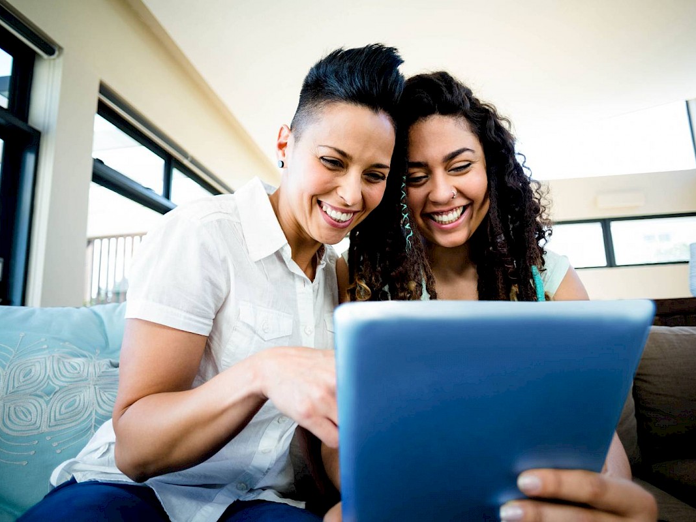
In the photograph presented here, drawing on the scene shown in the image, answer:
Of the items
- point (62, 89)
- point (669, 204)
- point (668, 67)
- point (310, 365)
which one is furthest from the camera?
point (669, 204)

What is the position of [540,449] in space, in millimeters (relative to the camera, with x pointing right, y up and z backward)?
(187, -183, -411)

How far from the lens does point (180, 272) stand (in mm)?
745

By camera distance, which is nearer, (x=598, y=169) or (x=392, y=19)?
(x=392, y=19)

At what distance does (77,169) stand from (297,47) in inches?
83.5

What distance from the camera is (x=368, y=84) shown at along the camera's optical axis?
97 centimetres

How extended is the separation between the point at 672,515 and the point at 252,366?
4.26 feet

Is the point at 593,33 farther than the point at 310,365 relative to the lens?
Yes

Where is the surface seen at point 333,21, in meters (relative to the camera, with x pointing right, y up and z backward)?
(-0.12, 1.98, -3.56)

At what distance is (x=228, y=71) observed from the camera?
416cm

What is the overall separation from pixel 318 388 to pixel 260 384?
0.29ft

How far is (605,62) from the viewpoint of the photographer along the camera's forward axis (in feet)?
13.9

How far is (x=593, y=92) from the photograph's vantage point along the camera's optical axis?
15.8 ft

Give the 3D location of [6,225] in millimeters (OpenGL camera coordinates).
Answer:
(-1958, 204, -2512)

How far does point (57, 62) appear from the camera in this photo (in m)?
2.66

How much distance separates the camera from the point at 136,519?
2.32ft

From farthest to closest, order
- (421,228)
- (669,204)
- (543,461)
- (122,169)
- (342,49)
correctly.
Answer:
1. (669,204)
2. (122,169)
3. (421,228)
4. (342,49)
5. (543,461)

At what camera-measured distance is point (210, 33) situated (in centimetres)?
361

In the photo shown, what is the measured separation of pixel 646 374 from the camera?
59.5 inches

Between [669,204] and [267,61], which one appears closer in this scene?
[267,61]

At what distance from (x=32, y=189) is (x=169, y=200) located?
1783 mm

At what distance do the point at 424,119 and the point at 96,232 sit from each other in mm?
3223

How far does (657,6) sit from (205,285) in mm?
4639
